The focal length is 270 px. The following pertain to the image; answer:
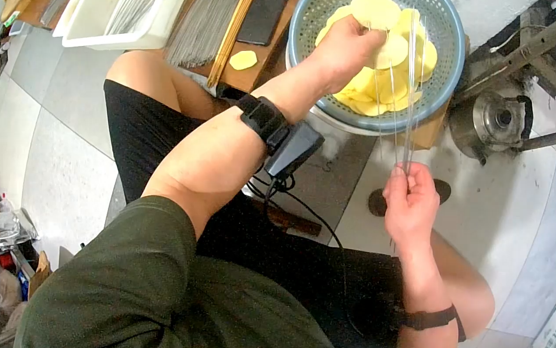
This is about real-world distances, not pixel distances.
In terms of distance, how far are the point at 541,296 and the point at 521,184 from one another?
57.0cm

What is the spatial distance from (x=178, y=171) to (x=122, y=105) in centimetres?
20.3

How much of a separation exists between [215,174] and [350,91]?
366 millimetres

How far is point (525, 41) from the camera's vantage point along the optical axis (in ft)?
1.033

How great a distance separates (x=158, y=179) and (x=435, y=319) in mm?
392

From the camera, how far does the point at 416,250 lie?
308 mm

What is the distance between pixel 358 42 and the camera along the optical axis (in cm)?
28.0

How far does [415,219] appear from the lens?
0.298m

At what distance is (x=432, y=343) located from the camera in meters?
0.273

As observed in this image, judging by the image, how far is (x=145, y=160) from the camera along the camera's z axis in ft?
1.243

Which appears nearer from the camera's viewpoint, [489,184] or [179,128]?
[179,128]

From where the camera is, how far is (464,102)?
60.6 cm

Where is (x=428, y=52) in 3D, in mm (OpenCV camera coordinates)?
(302, -251, 448)

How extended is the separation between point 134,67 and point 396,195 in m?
0.428

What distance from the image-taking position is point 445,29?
0.385 meters

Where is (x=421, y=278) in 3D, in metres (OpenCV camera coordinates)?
(0.188, 0.141, 0.304)

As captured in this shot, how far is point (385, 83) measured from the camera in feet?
1.627

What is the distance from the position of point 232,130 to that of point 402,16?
43.8cm

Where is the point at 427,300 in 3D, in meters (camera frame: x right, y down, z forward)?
(0.200, 0.174, 0.296)
